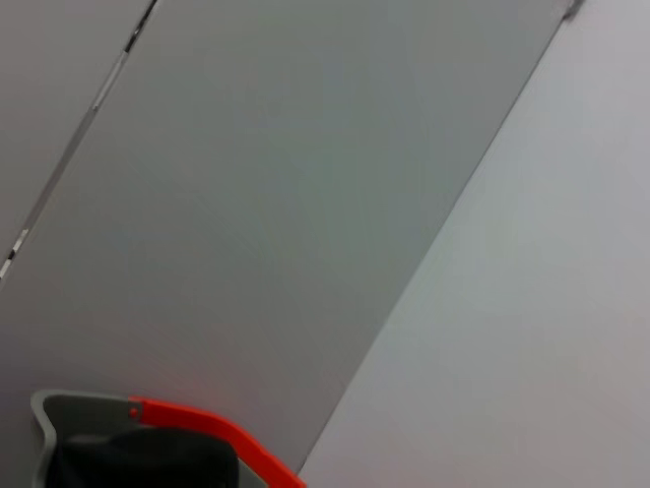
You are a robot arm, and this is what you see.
closer: the spot at [138, 192] or the spot at [324, 405]: The spot at [138, 192]
the spot at [89, 358] ↔ the spot at [324, 405] distance: 10.7 in
camera depth of the spot at [429, 31]: 25.9 in
